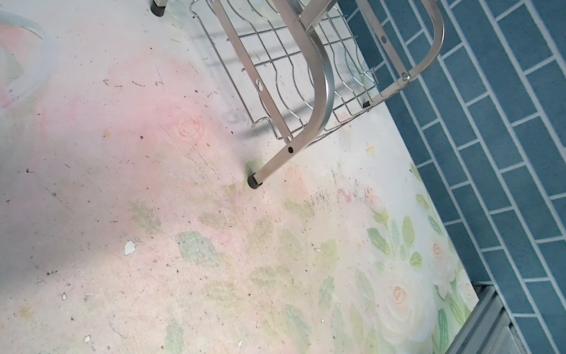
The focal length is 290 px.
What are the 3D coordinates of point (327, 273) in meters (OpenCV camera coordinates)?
(0.052, 0.114, 0.370)

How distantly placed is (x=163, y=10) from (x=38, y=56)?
14.8 centimetres

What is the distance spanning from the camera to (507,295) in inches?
24.14

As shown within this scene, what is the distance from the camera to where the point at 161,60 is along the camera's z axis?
321 mm

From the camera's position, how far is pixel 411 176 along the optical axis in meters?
0.577

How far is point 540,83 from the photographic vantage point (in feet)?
1.706

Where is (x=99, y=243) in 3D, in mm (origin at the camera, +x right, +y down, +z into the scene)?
(-155, 52, 222)

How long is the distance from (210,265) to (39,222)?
0.488ft

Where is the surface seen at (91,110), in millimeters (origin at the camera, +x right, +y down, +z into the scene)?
(-182, -58, 254)

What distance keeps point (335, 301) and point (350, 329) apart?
0.037 meters

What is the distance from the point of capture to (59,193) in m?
0.216

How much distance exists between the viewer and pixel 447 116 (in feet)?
2.002

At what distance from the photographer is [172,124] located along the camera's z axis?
0.993 feet

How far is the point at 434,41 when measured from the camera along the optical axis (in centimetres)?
45.9

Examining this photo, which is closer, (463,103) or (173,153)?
(173,153)

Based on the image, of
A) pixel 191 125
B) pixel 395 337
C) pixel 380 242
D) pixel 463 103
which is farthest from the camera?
pixel 463 103

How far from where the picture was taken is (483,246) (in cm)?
62.2

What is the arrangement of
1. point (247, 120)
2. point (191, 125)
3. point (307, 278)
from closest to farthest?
1. point (191, 125)
2. point (307, 278)
3. point (247, 120)

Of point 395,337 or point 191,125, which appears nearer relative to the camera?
point 191,125

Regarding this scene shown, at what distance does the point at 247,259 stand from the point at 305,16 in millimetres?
215

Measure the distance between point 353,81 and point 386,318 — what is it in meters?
0.371

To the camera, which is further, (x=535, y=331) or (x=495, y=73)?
(x=535, y=331)

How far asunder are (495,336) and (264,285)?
491 mm
